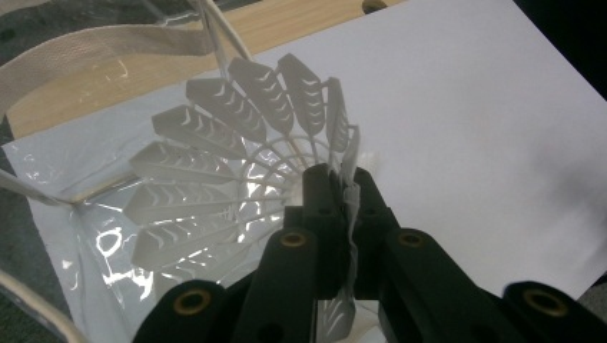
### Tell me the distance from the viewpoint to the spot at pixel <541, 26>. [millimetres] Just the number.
564

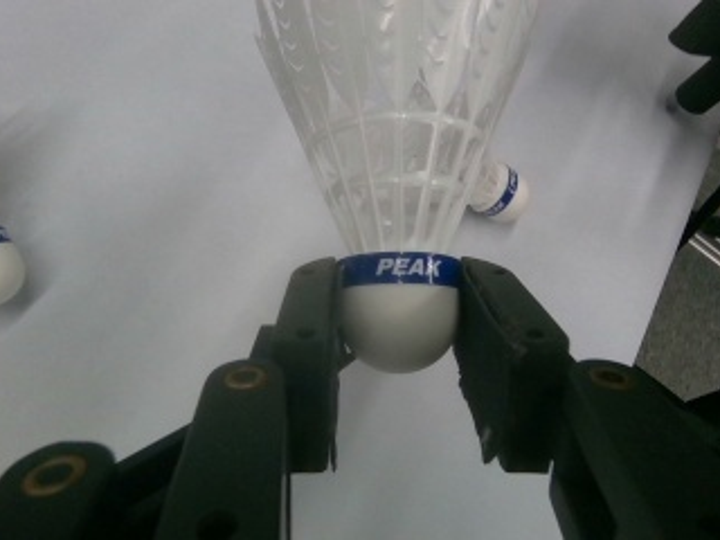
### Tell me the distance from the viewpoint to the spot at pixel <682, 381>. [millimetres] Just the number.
1130

